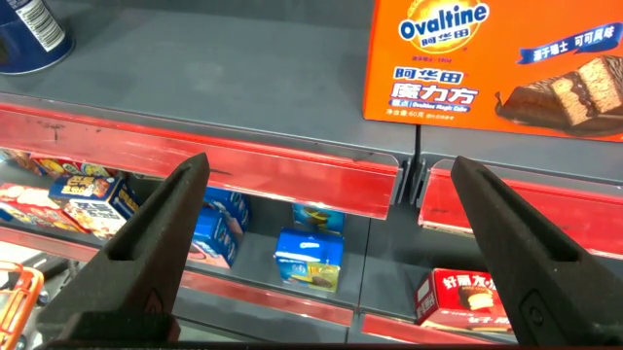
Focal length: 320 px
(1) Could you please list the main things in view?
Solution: Shelves, red edge strips, snack boxes, a can, black gripper fingers
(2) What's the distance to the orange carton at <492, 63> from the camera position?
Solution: Close to 6.9 inches.
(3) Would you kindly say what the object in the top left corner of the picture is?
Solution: A dark blue can
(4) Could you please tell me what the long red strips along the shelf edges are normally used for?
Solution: Holding price labels
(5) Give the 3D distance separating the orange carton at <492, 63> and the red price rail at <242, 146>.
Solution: Around 6.3 inches.
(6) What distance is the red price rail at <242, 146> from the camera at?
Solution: 8.7 inches from the camera.
